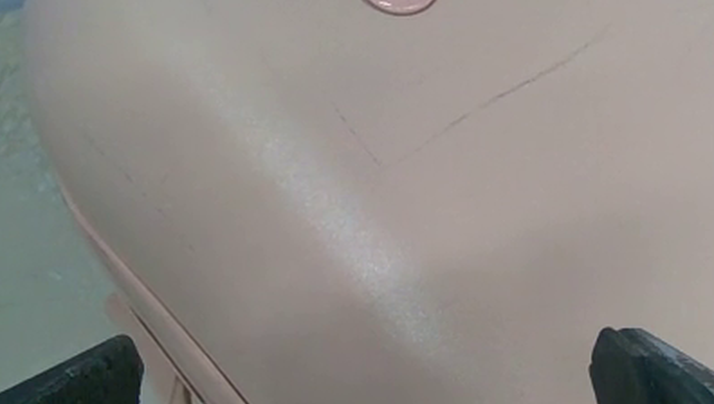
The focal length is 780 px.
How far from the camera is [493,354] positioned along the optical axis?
0.645ft

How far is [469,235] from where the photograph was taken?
8.15 inches

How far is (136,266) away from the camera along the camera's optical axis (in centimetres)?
20.2

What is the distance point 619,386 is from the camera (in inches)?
5.12

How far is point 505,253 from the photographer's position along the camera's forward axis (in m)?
0.21

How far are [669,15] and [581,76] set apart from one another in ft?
0.13

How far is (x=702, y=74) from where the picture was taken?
0.753ft

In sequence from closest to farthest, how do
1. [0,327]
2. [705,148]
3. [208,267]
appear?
[208,267] < [705,148] < [0,327]

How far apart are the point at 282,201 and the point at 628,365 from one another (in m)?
0.11

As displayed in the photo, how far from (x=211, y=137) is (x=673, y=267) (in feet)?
0.43

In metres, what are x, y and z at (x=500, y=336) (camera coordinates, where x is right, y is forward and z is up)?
(0.037, 0.198, -0.035)

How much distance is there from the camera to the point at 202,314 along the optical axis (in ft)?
0.65

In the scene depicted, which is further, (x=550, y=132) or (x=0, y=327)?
(x=0, y=327)

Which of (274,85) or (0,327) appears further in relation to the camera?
(0,327)

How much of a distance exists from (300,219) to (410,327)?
0.04 m

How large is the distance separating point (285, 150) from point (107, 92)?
0.167ft

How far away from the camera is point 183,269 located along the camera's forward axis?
20.1 cm

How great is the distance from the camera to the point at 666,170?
21.7 cm

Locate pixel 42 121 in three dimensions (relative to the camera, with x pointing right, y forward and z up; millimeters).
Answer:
(-84, 217, 21)

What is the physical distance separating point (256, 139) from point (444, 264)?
0.06 meters

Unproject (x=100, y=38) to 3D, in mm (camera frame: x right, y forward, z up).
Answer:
(-71, 222, 45)

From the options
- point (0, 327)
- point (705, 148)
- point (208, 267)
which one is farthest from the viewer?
point (0, 327)

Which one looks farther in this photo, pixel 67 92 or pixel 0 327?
pixel 0 327
